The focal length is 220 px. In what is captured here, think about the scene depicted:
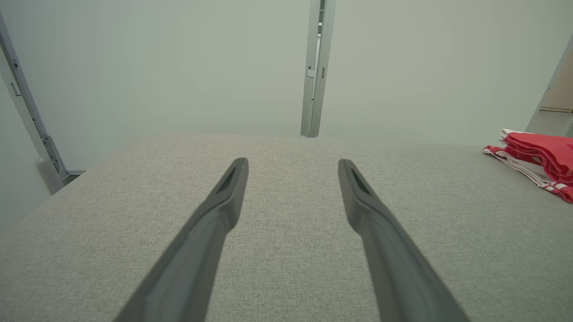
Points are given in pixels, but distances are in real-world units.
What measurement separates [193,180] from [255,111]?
0.525 meters

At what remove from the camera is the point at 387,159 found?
44.3 centimetres

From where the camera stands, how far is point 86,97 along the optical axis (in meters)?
0.771

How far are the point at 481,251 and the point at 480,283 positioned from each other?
48mm

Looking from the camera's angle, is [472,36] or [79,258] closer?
[79,258]

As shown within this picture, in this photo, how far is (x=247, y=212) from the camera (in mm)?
294

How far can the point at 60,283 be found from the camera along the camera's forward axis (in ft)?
0.667

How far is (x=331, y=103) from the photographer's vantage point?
0.835 m

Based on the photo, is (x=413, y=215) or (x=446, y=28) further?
(x=446, y=28)

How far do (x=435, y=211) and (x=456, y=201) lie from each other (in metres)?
0.055

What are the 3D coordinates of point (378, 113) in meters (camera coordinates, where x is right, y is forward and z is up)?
(0.367, 0.864, 0.158)

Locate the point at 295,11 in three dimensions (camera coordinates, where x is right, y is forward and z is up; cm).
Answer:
(3.1, 69.2, 45.6)

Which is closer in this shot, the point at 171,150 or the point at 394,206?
the point at 394,206

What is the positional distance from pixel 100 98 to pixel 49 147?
32.6 centimetres

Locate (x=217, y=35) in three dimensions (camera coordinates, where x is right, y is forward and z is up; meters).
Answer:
(-0.225, 0.710, 0.388)

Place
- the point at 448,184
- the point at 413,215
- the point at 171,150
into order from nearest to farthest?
1. the point at 413,215
2. the point at 448,184
3. the point at 171,150

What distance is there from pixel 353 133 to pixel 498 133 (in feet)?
2.180

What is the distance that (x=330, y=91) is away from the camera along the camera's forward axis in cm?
81.5

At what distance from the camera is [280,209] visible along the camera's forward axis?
0.299 meters

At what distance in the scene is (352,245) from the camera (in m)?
0.256

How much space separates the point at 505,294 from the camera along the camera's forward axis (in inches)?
8.41

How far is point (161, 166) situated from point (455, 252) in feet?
1.517

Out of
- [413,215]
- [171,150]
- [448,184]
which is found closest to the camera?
[413,215]
